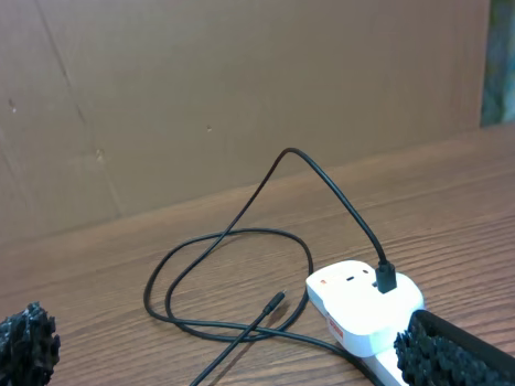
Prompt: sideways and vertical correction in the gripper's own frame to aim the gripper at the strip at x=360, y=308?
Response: right 9.1 cm, down 11.1 cm

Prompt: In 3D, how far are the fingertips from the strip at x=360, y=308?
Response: 19.5 cm

